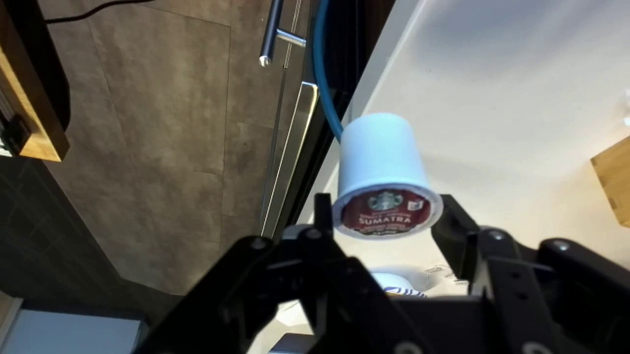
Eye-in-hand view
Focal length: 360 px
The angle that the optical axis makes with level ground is 34°.
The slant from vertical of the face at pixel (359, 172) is 8°.
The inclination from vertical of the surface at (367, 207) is 77°.
